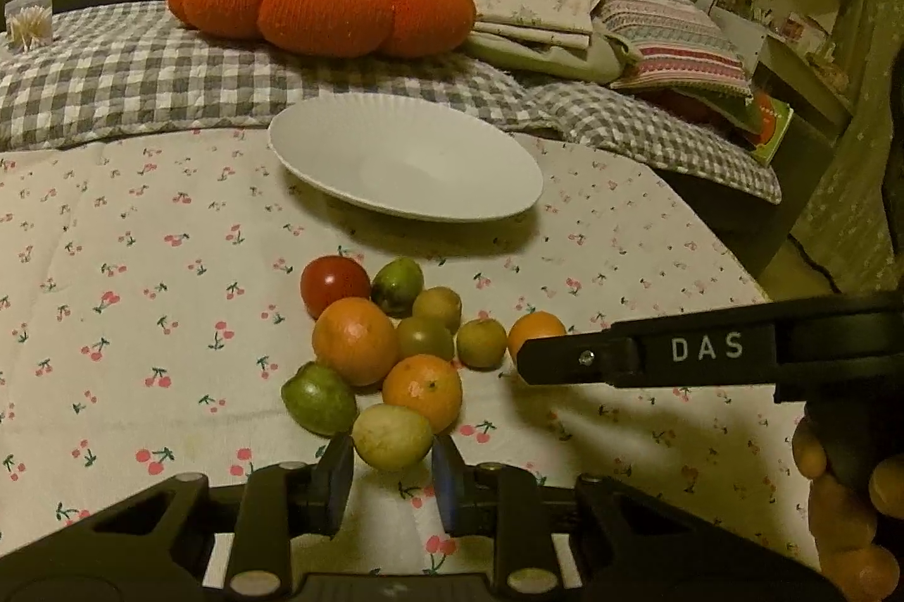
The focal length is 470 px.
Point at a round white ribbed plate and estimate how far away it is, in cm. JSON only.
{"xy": [337, 131], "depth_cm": 37.2}
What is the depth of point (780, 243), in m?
0.828
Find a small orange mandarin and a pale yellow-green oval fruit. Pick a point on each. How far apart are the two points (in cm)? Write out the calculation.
Small orange mandarin: pixel (423, 393), depth ~ 20.0 cm
Pale yellow-green oval fruit: pixel (392, 437), depth ~ 15.0 cm
Gap in the image plane ~ 1.6 cm
Depth gap = 20.0 - 15.0 = 5.0 cm
Distance = sqrt(gap in the image plane**2 + depth gap**2) = sqrt(1.6**2 + 5.0**2) = 5.2 cm
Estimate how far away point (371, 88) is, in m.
0.423
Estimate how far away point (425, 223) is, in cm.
33.8
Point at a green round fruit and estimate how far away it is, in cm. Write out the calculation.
Pixel: (319, 398)
Edges: (299, 425), (344, 380)
Apparent span = sqrt((344 - 299)**2 + (425 - 380)**2) = 64 px
Physical span ~ 2.7 cm
Distance = focal length * physical span / apparent span = 470 * 2.7 / 64 = 19.8 cm
